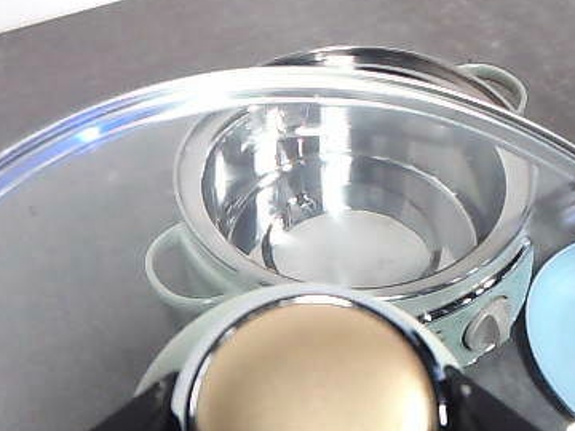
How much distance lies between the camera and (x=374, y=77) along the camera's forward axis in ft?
0.64

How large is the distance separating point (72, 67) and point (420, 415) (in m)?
0.76

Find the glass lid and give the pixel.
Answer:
(29, 259)

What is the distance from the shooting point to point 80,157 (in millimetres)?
186

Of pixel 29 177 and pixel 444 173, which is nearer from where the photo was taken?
pixel 29 177

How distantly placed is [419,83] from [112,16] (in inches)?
28.65

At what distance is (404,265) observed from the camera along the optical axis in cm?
52.8

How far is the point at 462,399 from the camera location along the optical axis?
0.11 meters

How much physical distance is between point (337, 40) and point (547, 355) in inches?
17.01

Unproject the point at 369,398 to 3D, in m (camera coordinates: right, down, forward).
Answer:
(0.012, 0.027, 0.105)

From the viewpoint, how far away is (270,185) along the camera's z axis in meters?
0.54

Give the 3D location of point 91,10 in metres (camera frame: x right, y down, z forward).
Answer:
(-0.228, -0.239, 0.869)

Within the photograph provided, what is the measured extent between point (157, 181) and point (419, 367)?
0.57 metres

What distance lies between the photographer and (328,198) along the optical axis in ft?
1.84

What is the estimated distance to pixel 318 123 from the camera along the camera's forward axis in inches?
20.99

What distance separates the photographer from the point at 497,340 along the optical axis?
1.440ft

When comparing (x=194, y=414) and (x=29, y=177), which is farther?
(x=29, y=177)

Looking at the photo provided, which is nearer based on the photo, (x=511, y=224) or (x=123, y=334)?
(x=511, y=224)
